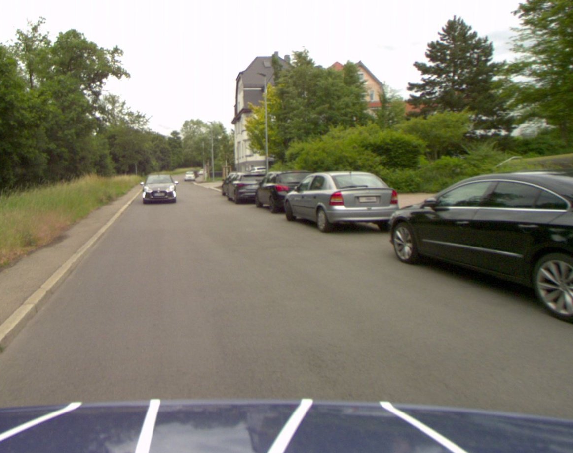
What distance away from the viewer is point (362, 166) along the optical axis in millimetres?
23180

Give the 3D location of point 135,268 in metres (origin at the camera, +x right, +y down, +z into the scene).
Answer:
(-2.62, 0.77, 7.58)

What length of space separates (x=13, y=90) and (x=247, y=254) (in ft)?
62.8

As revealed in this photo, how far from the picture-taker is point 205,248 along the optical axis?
9880 millimetres

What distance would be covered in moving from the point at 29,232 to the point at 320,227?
6798 millimetres

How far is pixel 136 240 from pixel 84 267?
301cm

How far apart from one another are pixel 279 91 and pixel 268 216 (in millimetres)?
24449

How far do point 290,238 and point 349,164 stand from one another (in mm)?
12810

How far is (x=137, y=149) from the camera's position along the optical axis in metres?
74.0

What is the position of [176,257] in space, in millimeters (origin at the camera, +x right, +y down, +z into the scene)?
(-2161, 633, 8718)

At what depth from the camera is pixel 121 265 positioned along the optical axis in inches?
311

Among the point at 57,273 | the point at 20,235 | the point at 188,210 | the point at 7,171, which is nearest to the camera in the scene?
the point at 57,273

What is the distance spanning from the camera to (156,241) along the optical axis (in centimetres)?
1058

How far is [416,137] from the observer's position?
2523 cm

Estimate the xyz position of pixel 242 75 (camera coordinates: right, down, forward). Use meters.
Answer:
(-5.90, -20.18, 59.53)

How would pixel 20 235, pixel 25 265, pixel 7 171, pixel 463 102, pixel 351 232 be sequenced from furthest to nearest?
pixel 463 102 → pixel 7 171 → pixel 351 232 → pixel 20 235 → pixel 25 265

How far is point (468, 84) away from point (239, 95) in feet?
109

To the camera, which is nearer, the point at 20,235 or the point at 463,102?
the point at 20,235

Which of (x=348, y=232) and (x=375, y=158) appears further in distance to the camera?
(x=375, y=158)

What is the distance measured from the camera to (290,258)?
29.2 ft

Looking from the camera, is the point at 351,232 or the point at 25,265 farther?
the point at 351,232

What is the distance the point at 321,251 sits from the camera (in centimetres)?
969

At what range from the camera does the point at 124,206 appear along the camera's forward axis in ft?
65.2
